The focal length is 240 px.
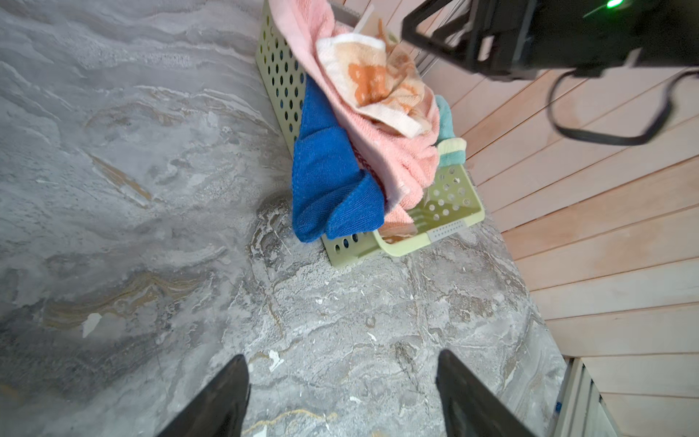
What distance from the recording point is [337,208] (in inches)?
6.50

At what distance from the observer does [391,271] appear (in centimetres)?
30.4

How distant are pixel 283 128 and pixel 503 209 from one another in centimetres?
53.9

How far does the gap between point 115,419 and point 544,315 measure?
0.722 m

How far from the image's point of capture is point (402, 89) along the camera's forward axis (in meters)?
0.261

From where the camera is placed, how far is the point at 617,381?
483 mm

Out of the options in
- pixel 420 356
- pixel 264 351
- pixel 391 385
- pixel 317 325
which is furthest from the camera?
pixel 420 356

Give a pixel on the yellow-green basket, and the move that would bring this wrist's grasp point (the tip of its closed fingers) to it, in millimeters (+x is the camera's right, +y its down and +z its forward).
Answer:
[401,246], offset (49, -34, 108)

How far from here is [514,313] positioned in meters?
0.435

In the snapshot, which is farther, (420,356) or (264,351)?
(420,356)

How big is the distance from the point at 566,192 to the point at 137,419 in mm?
689

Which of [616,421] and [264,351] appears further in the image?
[616,421]

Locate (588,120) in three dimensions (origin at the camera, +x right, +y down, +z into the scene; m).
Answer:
(0.454, -0.180, 0.452)

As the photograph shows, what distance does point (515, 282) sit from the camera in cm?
48.1

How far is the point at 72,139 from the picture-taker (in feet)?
0.577

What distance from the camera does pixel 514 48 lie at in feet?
0.527

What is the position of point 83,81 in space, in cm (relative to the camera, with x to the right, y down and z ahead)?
(-20.4, -10.6, 19.3)
